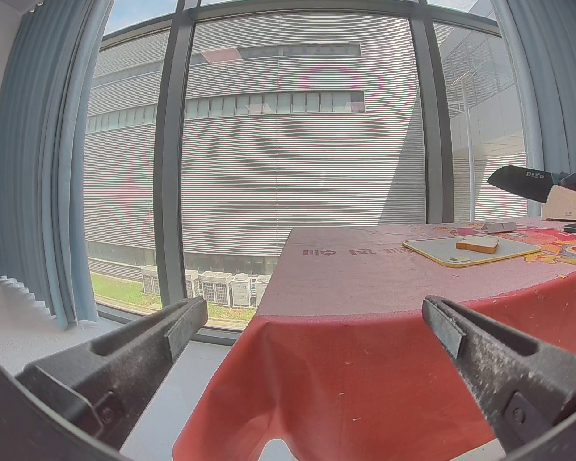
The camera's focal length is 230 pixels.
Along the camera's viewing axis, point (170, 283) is 1209 millimetres out.
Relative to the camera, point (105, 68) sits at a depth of 1122 millimetres.
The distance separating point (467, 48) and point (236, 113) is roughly 1492 millimetres.
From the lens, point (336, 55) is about 1029 millimetres away.
